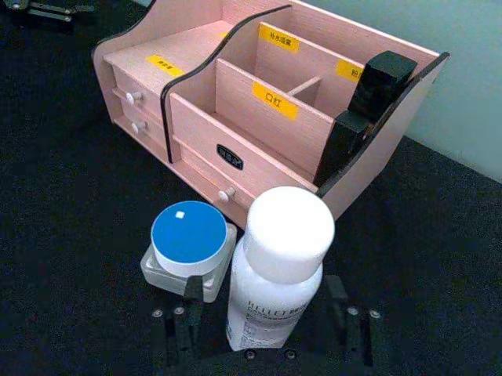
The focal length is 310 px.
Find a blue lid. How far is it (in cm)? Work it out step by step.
Location: (189, 231)
Edges: (151, 232), (226, 232)
Apparent size = 226 - 151 = 75 px
Actual size ~ 5.2 cm
Distance from the camera = focal length * actual size / apparent size = 310 * 5.2 / 75 = 21.5 cm
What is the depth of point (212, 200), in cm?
30.4
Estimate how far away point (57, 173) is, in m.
0.313
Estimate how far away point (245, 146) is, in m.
0.235
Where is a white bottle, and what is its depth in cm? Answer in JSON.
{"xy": [283, 247], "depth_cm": 11.6}
